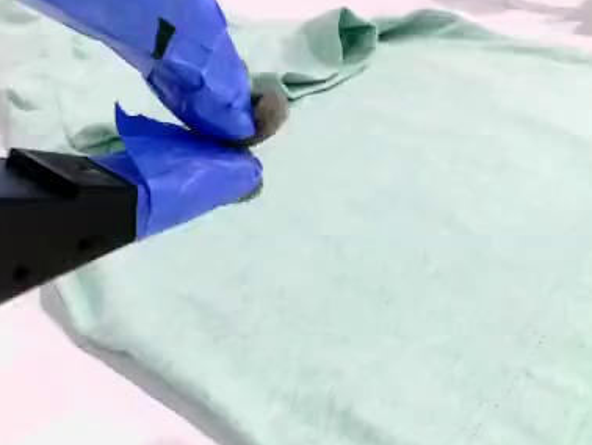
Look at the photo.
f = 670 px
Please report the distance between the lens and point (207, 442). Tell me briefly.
Roughly 0.145 m from the viewpoint.
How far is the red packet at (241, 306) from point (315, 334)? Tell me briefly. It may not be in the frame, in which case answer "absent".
absent
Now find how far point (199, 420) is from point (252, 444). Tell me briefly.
0.013 m
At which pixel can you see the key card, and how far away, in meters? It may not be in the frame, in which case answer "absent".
absent
